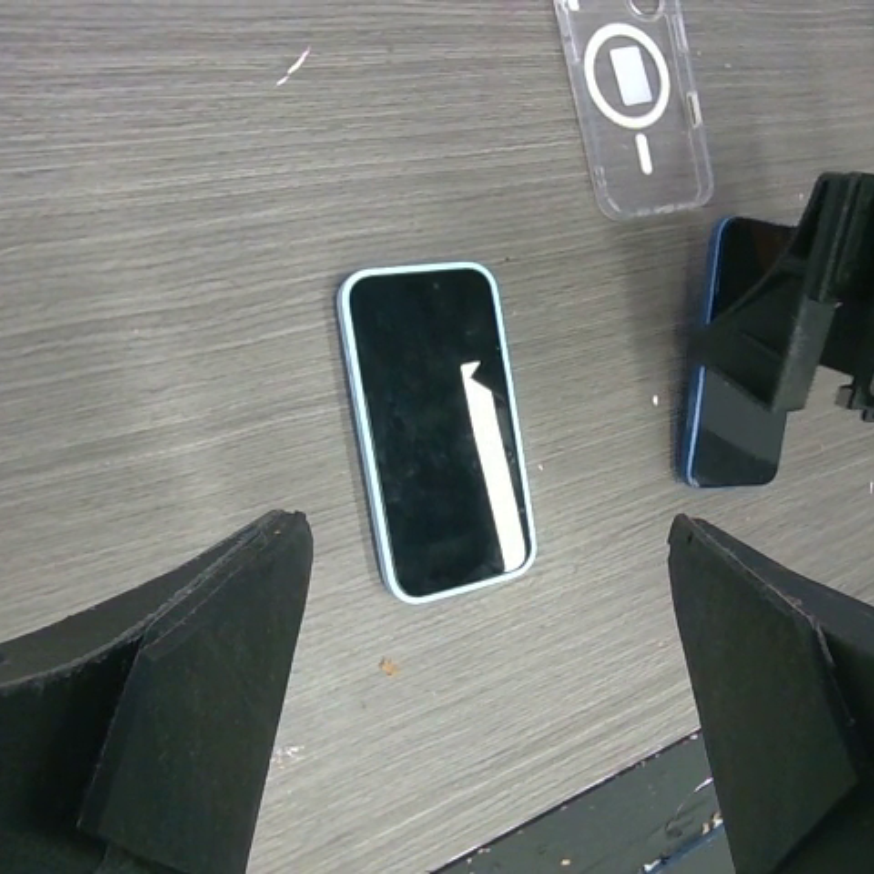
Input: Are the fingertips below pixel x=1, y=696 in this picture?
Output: No.
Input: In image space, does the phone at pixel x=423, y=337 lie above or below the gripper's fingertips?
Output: Above.
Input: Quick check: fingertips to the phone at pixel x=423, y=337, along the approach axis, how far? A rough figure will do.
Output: 0.16 m.
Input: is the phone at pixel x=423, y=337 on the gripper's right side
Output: No.
